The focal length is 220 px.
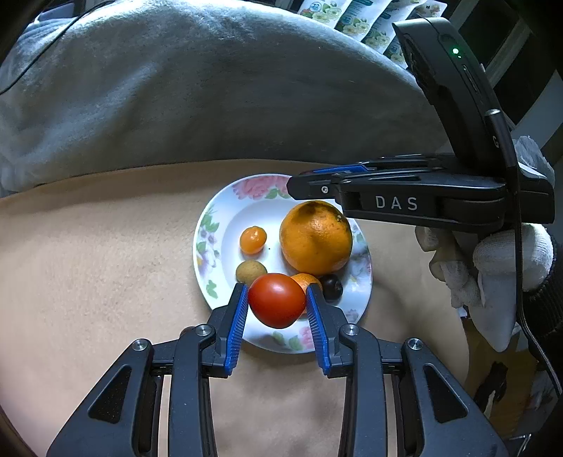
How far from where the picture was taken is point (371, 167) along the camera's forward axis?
0.16 meters

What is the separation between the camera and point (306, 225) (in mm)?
181

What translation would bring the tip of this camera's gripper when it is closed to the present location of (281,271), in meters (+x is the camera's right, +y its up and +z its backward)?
(0.005, -0.003, -0.077)

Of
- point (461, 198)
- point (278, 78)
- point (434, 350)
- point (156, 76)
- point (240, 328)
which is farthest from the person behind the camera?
point (434, 350)

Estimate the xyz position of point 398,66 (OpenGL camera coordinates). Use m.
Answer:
(0.146, 0.199, -0.170)

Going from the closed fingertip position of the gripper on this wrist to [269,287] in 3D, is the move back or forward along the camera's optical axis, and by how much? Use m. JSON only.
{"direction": "back", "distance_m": 0.020}

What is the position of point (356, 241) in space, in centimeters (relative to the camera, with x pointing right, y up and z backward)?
(8.9, -1.0, -22.9)

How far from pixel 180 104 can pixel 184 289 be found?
160 mm

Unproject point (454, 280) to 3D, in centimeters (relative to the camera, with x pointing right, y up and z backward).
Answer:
(11.9, -3.2, -10.6)

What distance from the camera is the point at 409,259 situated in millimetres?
281

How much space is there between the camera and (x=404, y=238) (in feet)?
0.97

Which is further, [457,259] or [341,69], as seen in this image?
[341,69]

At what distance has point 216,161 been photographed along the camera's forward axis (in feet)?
0.76

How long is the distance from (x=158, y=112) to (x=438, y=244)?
0.24m

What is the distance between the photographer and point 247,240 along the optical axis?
19.5 centimetres

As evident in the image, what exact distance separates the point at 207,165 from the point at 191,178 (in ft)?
0.08

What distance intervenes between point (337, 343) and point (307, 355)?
5.14 inches

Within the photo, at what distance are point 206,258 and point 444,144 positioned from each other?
43.5cm

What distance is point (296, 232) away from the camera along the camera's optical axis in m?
0.18

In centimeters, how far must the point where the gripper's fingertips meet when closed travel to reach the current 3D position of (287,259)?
6.7

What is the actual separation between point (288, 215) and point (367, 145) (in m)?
0.18

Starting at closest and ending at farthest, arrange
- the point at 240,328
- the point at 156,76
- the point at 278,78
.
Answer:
the point at 240,328 → the point at 156,76 → the point at 278,78

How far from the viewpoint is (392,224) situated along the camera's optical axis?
0.981ft

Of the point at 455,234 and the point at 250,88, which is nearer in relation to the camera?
the point at 455,234

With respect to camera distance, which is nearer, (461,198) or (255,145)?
(461,198)

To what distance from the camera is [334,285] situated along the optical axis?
0.19 meters

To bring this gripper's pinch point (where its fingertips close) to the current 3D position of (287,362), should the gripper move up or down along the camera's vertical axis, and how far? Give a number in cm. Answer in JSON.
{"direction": "down", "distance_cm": 8.2}
